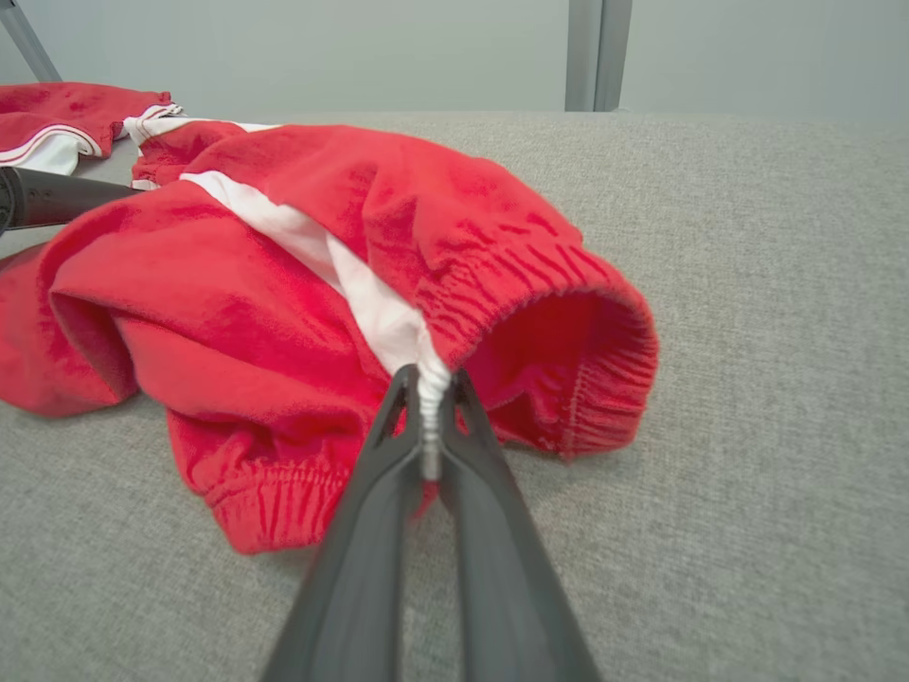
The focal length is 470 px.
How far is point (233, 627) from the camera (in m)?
0.12
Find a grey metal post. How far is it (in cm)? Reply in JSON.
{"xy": [608, 51], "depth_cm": 53.8}
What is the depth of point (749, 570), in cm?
10.3
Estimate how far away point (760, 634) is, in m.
0.10
